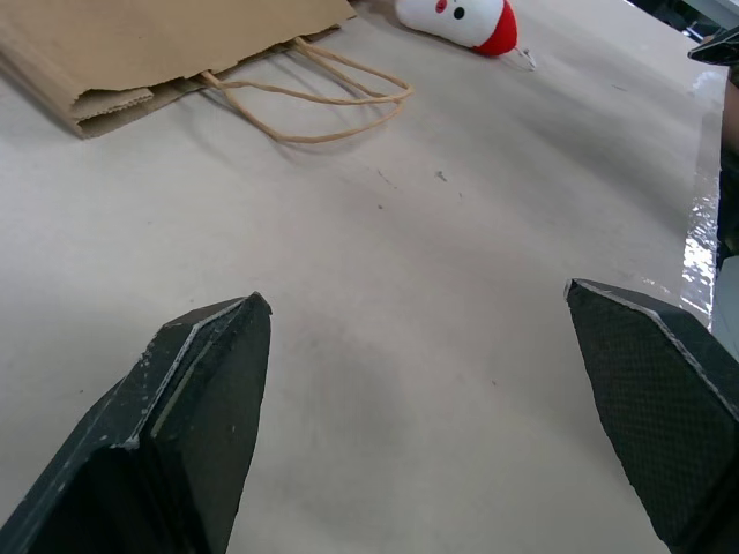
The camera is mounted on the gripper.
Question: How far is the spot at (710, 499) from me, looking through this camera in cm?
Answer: 6.0 centimeters

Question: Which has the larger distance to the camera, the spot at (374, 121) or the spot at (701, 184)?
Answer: the spot at (701, 184)

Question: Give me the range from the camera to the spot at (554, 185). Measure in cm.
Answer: 27.0 centimeters

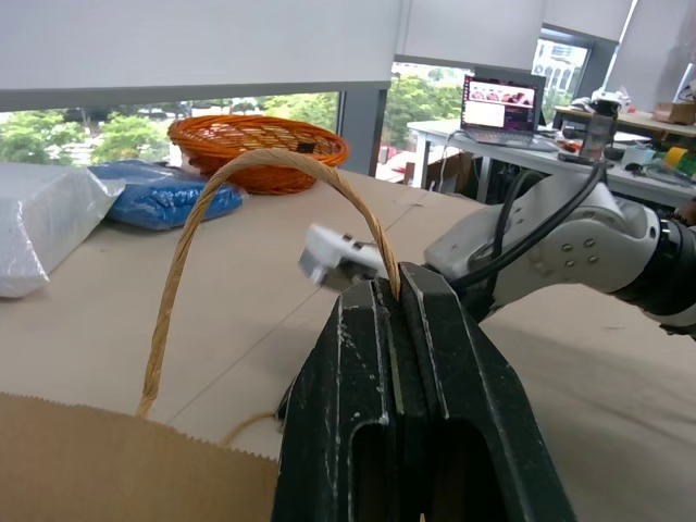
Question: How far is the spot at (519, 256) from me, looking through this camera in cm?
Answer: 21.7 centimeters

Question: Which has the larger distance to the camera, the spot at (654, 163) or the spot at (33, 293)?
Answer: the spot at (654, 163)

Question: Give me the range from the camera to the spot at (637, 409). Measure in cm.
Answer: 31.0 centimeters

